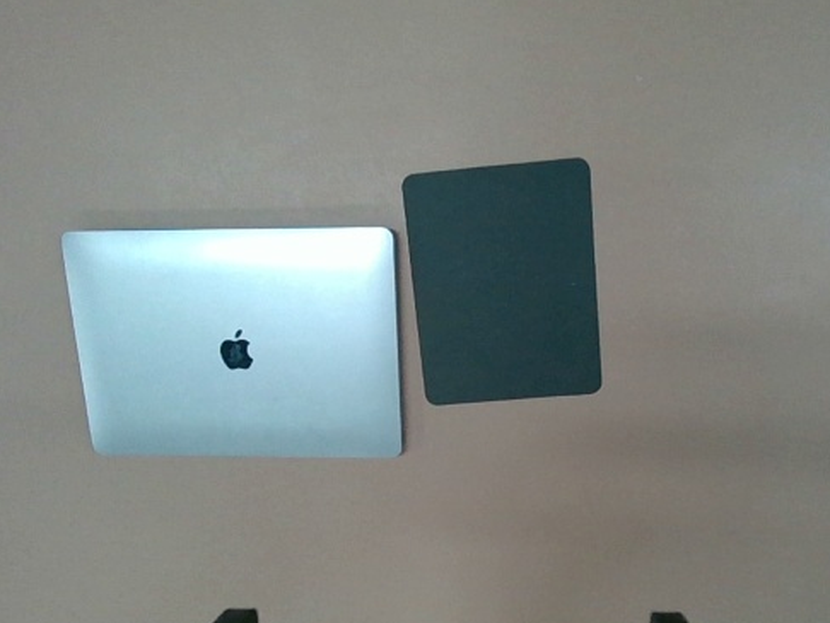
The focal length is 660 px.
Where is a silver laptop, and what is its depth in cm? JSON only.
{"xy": [229, 342], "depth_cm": 60.9}
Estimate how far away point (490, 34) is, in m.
0.55
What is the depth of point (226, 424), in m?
0.63
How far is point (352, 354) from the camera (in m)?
0.61
